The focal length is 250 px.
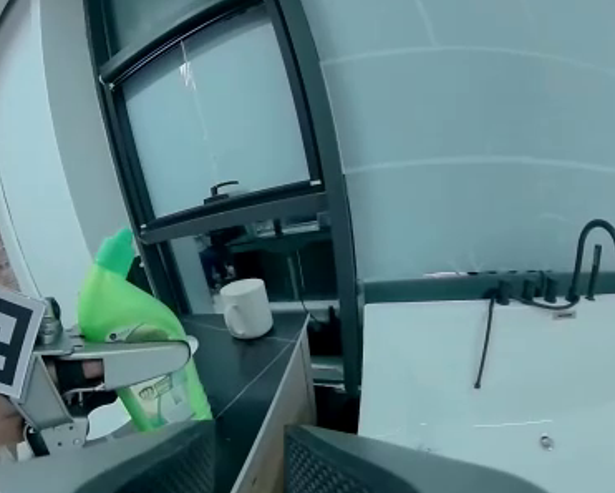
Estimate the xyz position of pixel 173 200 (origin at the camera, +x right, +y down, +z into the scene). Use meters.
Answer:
(-0.608, -0.238, 1.068)

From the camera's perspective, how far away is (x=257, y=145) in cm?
94.1

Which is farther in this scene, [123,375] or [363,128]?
[363,128]

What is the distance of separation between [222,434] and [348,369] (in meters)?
0.91

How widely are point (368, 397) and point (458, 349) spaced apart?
0.45m

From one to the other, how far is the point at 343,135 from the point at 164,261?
3.434ft

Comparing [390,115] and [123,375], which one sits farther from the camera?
[390,115]

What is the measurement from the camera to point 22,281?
1.09 metres

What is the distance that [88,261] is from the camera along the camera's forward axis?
2.646ft

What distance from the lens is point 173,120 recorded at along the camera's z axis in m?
0.97

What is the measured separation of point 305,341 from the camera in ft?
1.49

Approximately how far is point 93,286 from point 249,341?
30.4 centimetres

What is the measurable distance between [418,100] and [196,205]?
3.096ft

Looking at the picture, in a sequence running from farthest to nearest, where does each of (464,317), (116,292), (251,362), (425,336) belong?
(464,317) > (425,336) > (251,362) > (116,292)

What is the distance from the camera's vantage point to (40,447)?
0.249 feet

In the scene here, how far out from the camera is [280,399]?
0.28m

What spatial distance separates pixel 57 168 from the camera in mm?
728

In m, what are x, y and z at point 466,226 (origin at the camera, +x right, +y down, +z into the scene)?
(0.577, -0.089, 0.888)

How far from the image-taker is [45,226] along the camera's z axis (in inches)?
33.14

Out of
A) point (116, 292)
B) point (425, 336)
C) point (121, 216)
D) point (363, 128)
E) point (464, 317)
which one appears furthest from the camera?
point (121, 216)

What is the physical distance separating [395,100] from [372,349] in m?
0.80

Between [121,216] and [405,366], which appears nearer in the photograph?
[405,366]

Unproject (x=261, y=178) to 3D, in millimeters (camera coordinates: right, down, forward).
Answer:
(-172, -267, 971)
